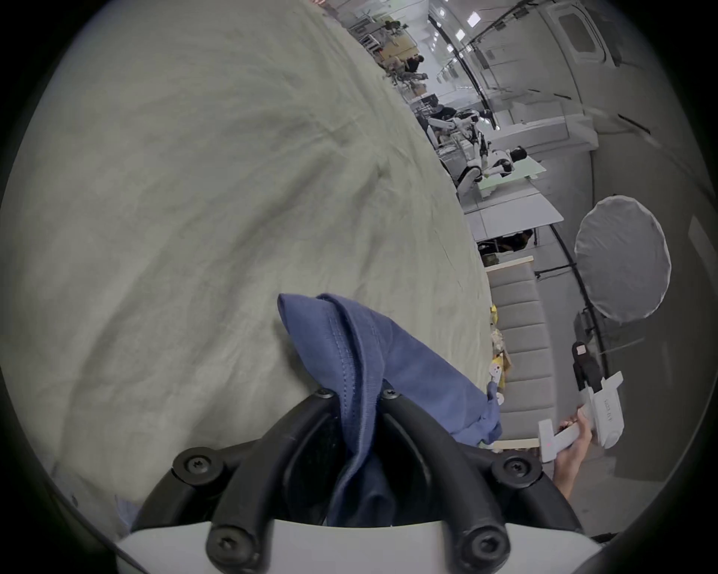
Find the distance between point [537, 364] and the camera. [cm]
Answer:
82.9 centimetres
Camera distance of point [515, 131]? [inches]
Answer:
136.1 inches
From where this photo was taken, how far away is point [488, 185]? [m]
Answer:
3.047 metres
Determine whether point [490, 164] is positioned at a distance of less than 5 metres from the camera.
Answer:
yes
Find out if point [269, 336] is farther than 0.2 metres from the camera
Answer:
no
